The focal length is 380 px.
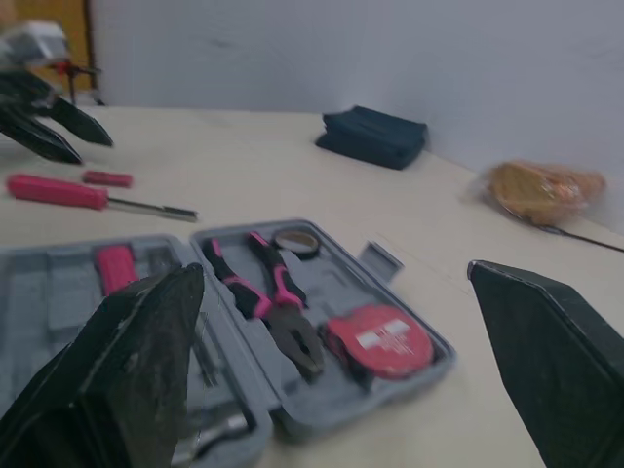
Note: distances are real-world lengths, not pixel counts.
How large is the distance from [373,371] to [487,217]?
14.64 inches

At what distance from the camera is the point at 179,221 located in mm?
363

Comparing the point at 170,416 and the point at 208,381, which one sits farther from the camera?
the point at 208,381

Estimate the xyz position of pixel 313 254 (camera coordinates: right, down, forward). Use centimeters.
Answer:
(0.0, 1.5, 32.9)

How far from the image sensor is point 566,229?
1.821 feet

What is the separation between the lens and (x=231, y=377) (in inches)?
7.82

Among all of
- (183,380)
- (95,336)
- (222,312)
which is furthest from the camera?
(222,312)

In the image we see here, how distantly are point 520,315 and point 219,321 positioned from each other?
0.601ft

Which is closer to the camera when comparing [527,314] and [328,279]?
[527,314]

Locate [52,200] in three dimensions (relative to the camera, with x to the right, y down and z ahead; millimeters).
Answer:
(-240, -34, 353)

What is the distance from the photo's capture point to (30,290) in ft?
0.800

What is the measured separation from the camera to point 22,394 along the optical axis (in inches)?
2.22

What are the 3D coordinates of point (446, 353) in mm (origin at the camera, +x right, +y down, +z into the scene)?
(83, 73, 244)

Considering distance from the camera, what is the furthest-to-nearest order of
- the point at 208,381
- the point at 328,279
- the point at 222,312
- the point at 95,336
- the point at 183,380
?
the point at 328,279
the point at 222,312
the point at 208,381
the point at 183,380
the point at 95,336

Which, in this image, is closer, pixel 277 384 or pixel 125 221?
pixel 277 384

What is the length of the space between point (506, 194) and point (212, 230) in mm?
464

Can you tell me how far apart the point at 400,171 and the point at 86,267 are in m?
0.511

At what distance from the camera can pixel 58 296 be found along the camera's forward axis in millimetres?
231

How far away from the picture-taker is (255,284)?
0.283 m

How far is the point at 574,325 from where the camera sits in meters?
0.063

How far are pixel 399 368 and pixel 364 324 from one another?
3.8 centimetres

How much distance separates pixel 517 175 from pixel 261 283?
0.461 metres

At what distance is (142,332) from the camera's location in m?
0.064
